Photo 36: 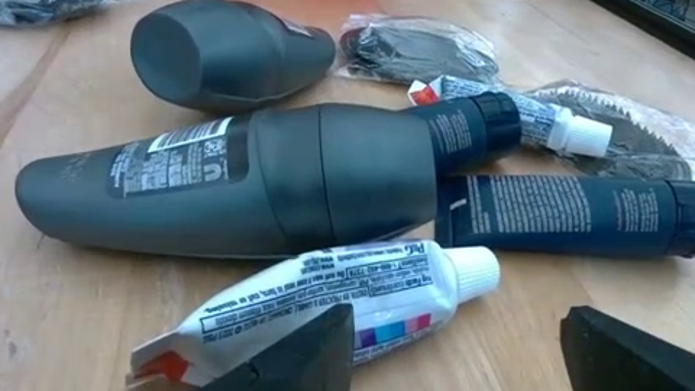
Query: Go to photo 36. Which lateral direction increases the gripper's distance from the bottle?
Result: Left.
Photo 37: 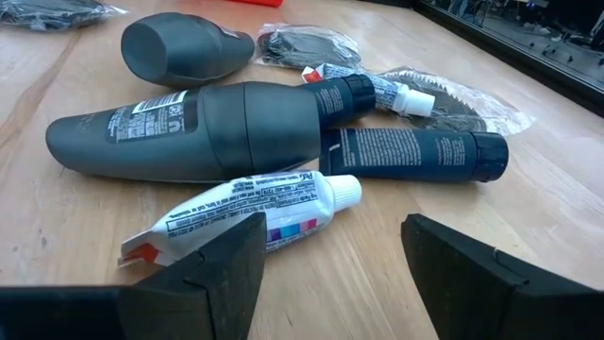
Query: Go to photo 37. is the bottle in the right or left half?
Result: Right.
